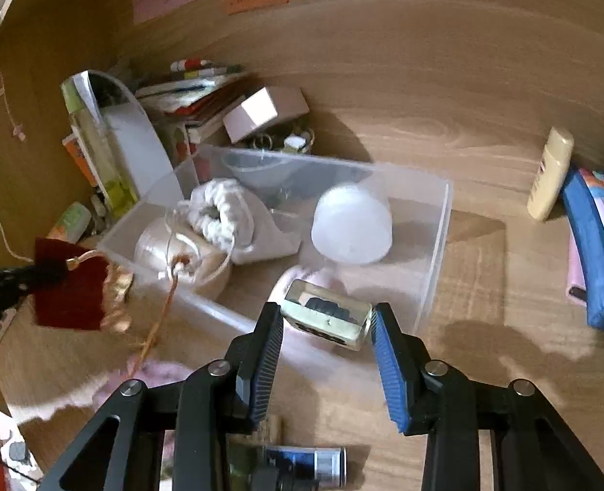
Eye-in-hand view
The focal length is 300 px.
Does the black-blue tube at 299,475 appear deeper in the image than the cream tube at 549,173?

no

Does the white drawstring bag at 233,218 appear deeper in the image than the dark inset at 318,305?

yes

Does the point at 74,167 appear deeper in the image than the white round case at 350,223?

yes

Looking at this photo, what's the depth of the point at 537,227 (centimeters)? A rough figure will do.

24cm

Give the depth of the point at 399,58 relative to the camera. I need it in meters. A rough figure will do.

0.25m

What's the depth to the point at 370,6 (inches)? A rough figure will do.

9in

